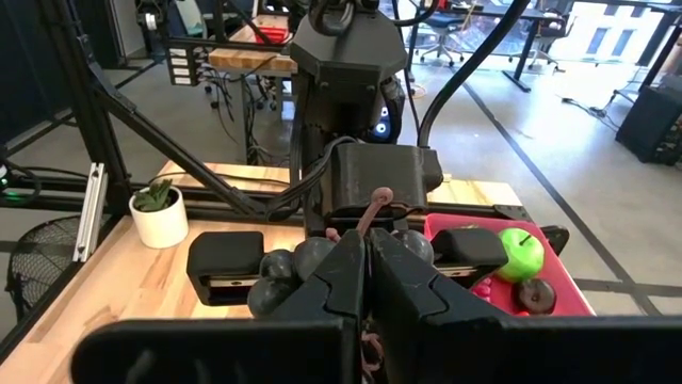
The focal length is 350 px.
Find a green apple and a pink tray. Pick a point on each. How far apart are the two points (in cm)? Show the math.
Green apple: pixel (524, 249), depth: about 51.1 cm
Pink tray: pixel (571, 304), depth: about 45.8 cm
Gap in the image plane: about 7.4 cm
Depth gap = 51.1 - 45.8 = 5.3 cm
Total distance = sqrt(gap in the image plane^2 + depth gap^2) = sqrt(7.4^2 + 5.3^2) = 9.1 cm
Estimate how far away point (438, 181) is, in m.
0.18
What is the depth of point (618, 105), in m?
3.77
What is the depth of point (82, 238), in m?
0.53
